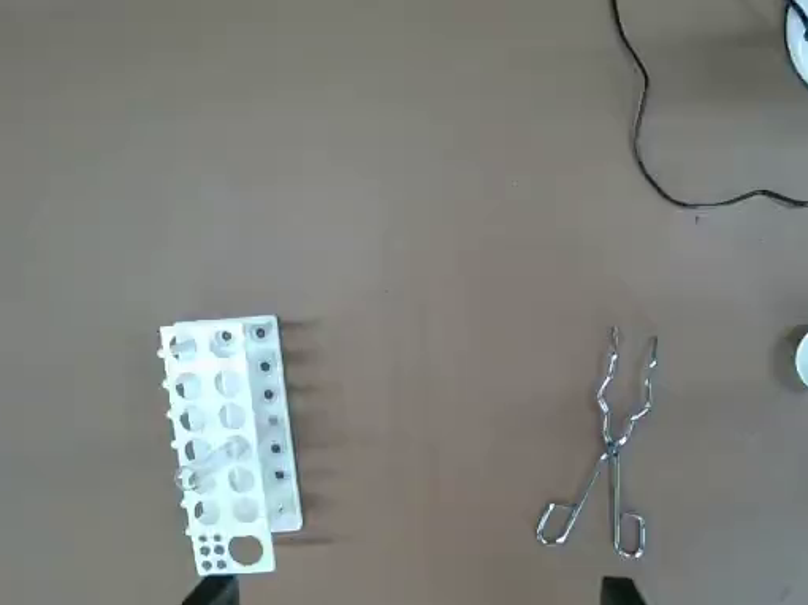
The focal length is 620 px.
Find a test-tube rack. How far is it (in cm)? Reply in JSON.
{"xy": [227, 447], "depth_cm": 52.2}
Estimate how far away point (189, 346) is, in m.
0.511
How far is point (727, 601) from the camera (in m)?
0.643
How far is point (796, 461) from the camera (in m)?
0.614
